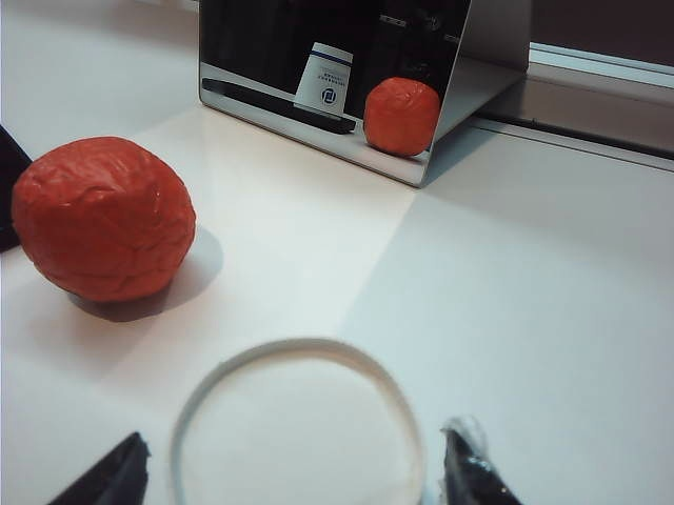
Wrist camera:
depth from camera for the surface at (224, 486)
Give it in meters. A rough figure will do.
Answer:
Approx. 0.09m.
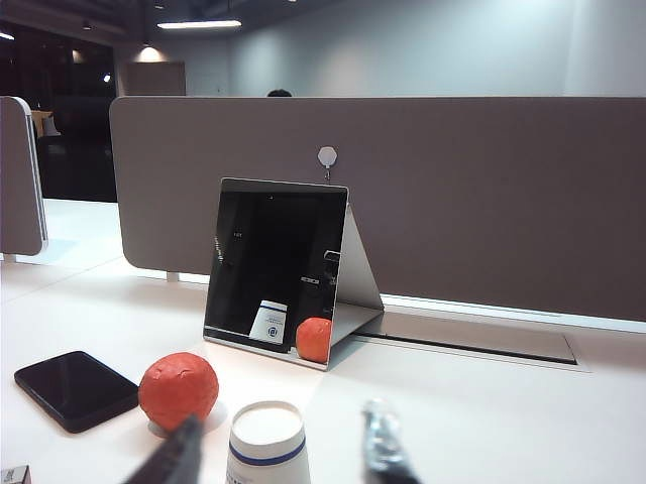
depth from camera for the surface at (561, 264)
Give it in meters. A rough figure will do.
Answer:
Approx. 0.69m.
